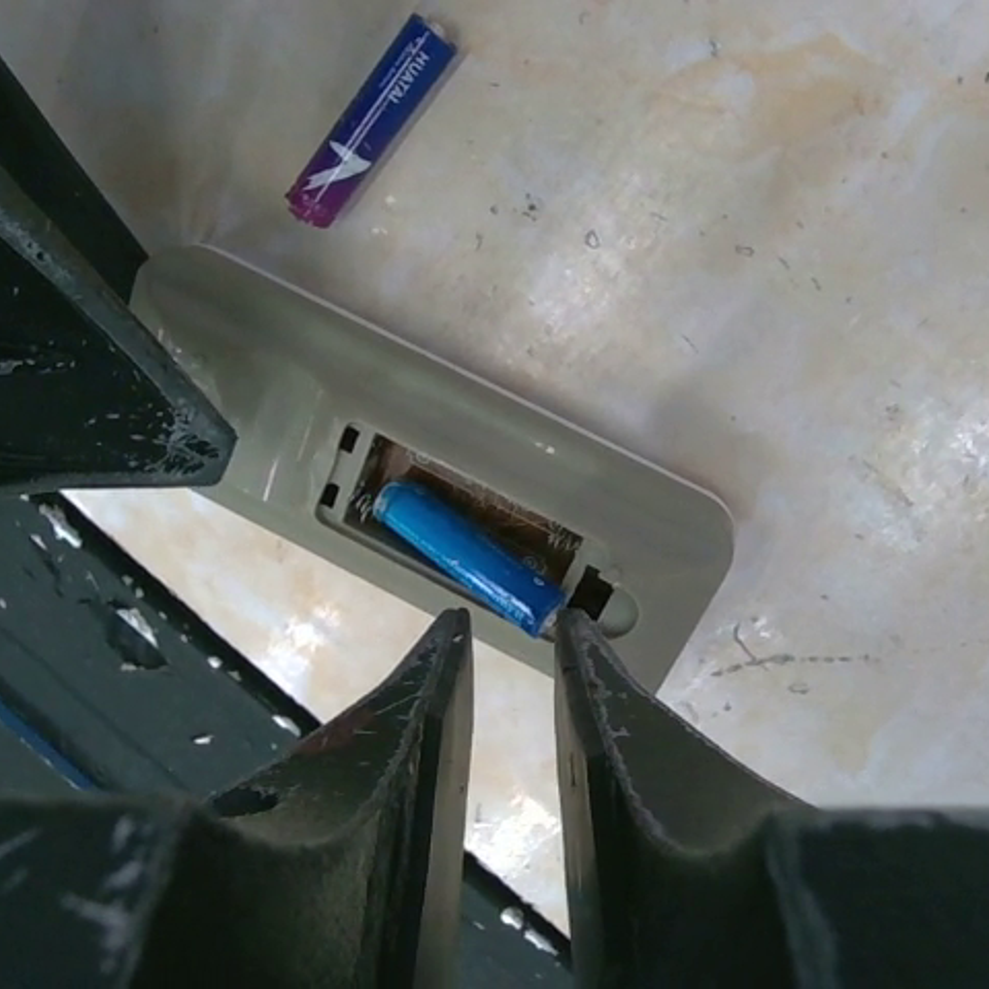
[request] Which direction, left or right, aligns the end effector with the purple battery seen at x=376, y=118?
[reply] left
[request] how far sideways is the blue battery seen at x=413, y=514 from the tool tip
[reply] 21 millimetres to the left
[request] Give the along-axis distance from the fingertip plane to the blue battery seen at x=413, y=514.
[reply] around 31 millimetres
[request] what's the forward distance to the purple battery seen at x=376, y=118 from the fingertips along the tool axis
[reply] around 80 millimetres
